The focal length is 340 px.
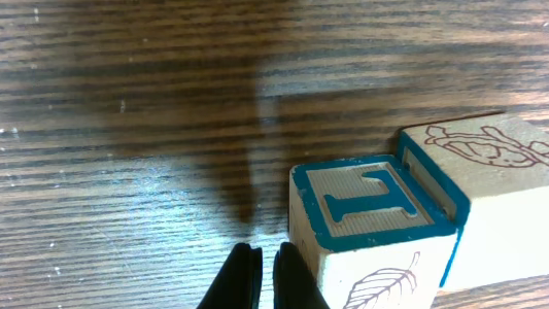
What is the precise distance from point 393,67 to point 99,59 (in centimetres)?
6.7

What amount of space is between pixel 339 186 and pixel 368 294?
0.082 ft

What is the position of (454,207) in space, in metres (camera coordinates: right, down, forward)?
(0.039, 0.011, 0.074)

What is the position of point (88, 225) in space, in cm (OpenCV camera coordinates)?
(-5.2, 2.0, 9.2)

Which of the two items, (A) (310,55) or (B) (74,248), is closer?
(A) (310,55)

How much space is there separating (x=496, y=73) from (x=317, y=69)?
0.155 feet

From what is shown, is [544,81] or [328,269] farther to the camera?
[544,81]

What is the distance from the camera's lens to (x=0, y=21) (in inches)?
2.38

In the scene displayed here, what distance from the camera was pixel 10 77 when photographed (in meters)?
0.067

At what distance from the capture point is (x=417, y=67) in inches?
3.21

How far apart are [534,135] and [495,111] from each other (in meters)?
0.012

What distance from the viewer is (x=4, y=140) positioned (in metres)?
0.074

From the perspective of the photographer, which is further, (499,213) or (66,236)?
(66,236)

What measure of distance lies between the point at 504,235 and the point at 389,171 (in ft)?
0.090

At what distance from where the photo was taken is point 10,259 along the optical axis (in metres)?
0.094

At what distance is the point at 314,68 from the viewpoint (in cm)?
7.7

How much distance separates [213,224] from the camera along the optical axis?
0.099 meters

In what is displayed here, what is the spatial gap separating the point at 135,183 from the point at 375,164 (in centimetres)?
6.4

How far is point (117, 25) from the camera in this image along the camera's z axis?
65 mm

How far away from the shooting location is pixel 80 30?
0.210ft

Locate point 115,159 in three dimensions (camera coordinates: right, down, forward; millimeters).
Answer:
(-40, 1, 82)
